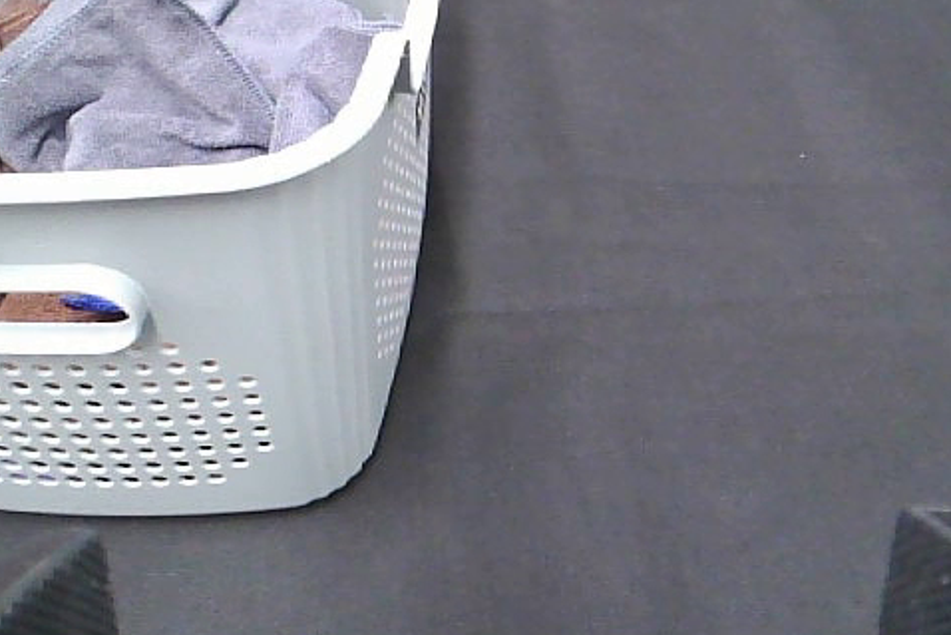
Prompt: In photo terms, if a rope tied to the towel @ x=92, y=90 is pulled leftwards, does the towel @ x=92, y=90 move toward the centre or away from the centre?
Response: away from the centre

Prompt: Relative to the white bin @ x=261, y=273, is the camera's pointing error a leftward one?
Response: no

